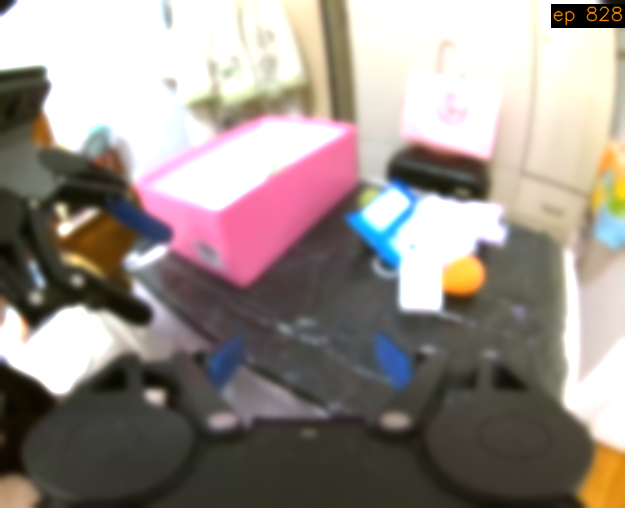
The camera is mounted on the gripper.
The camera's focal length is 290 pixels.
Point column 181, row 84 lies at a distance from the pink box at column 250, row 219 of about 87.9 centimetres.
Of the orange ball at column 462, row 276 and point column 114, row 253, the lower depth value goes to the orange ball at column 462, row 276.
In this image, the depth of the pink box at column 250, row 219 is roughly 29.0 centimetres.
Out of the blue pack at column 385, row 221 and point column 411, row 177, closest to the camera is the blue pack at column 385, row 221.
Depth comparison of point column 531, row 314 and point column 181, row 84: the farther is point column 181, row 84.
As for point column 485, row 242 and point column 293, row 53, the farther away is point column 293, row 53.
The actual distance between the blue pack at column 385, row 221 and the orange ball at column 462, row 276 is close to 11.5 centimetres.
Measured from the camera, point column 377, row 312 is 27.7 centimetres away.
